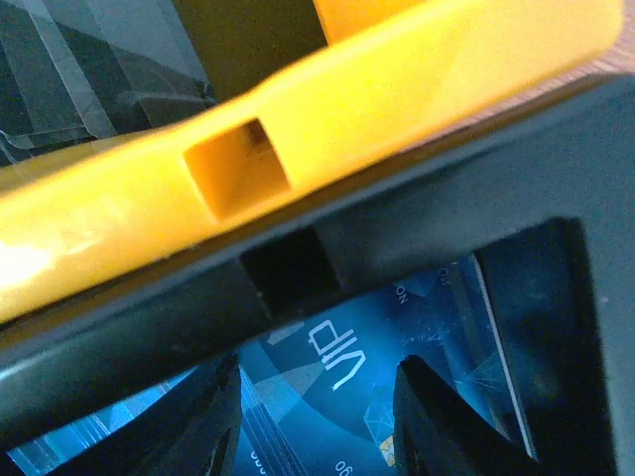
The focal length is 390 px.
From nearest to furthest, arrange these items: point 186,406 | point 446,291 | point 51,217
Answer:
1. point 51,217
2. point 186,406
3. point 446,291

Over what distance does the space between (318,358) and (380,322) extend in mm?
23

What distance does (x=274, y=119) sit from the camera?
0.119 ft

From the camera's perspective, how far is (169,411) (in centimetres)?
6.2

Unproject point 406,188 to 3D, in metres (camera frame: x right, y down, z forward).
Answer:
(0.009, -0.005, 0.038)

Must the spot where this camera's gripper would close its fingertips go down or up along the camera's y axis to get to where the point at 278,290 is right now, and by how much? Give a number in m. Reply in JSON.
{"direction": "up", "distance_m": 0.027}

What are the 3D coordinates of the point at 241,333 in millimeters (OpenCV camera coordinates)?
(-8, 10, 41)

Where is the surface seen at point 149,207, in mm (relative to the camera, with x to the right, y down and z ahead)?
(-16, -3, 38)

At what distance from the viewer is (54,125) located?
0.312ft

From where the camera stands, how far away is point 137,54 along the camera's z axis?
0.09 metres

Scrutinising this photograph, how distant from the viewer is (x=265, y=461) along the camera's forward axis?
13.8cm

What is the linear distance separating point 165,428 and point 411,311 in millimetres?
89

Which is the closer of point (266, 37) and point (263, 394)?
point (266, 37)

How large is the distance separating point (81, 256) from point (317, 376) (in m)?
0.10

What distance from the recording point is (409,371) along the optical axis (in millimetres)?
84

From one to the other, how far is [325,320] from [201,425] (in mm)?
62

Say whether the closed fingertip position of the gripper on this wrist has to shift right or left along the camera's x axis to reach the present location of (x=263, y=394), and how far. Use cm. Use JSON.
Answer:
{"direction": "left", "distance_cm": 1.9}

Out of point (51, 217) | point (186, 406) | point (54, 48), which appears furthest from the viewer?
point (54, 48)

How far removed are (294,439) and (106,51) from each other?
0.13 metres

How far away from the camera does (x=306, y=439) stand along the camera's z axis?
13.8 cm

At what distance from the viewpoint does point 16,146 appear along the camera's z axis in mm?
95

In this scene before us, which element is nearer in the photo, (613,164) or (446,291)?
(613,164)

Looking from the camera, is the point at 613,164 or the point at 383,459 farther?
the point at 383,459

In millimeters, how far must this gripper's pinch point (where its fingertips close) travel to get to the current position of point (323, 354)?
32

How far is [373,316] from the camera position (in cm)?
12.7

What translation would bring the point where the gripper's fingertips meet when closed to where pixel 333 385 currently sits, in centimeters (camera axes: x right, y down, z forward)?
(0.4, 1.8, 3.6)
